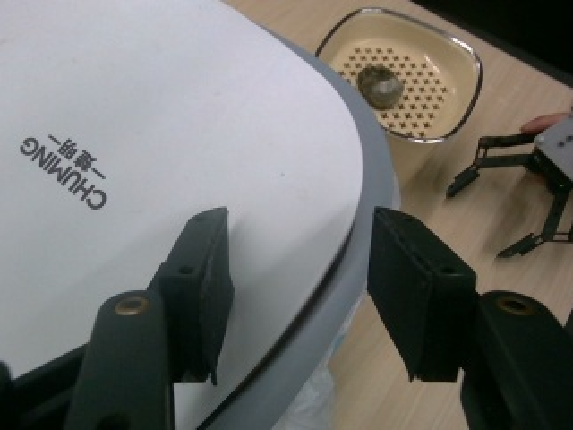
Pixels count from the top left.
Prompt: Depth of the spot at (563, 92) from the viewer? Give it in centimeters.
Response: I'd say 54.2 centimeters.

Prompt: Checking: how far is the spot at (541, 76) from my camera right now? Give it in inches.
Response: 21.7 inches, roughly.

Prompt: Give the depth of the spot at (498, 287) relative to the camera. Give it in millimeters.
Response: 410 millimeters or so.

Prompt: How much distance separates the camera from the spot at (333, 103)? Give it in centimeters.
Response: 15.6 centimeters from the camera.

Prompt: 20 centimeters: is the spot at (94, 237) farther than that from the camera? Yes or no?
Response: No

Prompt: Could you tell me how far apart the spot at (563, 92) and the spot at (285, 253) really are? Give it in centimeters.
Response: 58.5 centimeters

